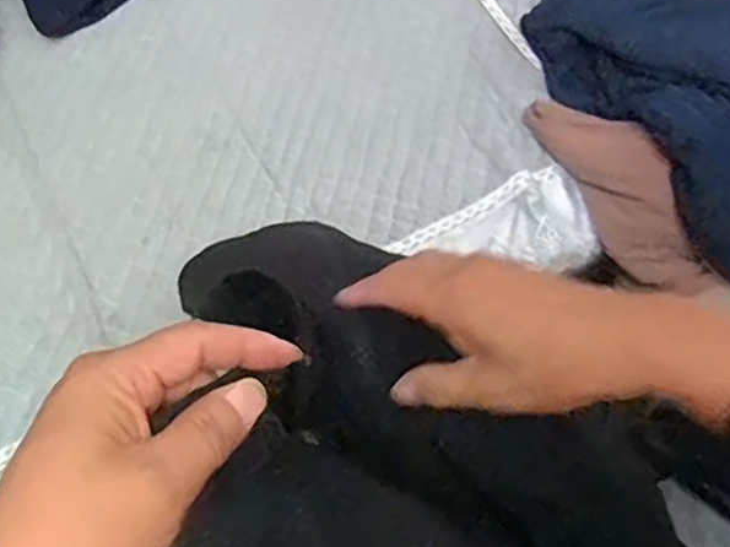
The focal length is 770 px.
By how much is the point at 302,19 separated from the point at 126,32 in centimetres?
21.6

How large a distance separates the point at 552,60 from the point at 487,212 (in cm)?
20.7

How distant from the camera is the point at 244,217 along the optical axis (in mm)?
796

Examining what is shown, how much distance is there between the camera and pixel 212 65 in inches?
34.29

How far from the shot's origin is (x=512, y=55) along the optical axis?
941 mm

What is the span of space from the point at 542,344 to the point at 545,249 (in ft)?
1.525

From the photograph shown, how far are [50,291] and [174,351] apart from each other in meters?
0.497

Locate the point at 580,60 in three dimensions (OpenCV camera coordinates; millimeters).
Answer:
(237, -239, 876)

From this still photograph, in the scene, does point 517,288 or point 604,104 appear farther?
point 604,104

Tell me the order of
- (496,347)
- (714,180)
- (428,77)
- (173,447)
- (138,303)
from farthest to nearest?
(428,77)
(714,180)
(138,303)
(496,347)
(173,447)

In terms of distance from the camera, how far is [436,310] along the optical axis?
0.429 meters

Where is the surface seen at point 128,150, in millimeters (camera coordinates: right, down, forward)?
(-262, -136, 812)

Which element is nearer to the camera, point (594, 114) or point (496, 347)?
point (496, 347)

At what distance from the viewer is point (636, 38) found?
85.6 centimetres

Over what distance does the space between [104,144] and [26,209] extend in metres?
0.112

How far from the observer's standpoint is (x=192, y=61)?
2.852ft

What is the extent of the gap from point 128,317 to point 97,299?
0.037 m

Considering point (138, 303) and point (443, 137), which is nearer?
point (138, 303)

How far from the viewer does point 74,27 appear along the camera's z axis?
86.7 centimetres

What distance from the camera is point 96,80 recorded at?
84.0cm

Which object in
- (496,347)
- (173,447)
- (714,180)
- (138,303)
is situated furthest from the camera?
(714,180)

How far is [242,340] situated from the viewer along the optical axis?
0.324 meters

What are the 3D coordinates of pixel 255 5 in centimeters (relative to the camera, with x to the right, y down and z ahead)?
(-13.4, -33.2, 91.3)
